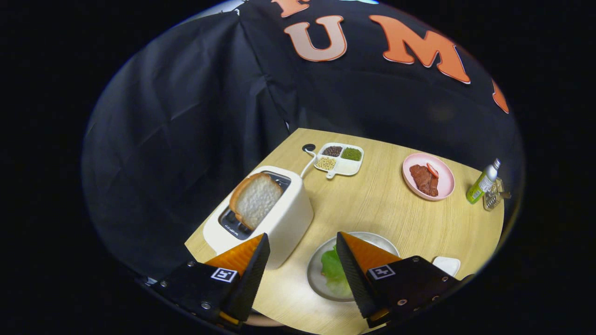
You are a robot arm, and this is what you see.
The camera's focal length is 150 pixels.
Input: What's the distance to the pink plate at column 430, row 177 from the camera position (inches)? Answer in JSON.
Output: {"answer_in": 13.6}
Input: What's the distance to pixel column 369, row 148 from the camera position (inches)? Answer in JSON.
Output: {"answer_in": 21.9}
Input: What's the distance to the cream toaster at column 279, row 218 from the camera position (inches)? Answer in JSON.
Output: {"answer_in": 9.0}
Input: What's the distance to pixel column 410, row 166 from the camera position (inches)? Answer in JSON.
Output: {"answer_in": 16.8}
